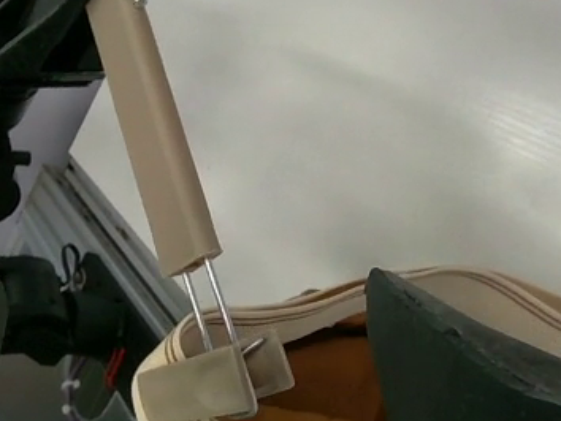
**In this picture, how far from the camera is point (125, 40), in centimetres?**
22.3 centimetres.

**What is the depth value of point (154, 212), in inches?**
8.7 inches.

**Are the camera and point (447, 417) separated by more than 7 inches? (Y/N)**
N.

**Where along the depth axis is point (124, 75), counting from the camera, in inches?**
8.9 inches.

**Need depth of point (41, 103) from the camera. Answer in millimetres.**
760 millimetres.

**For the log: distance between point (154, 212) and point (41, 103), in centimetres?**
61.3 centimetres.

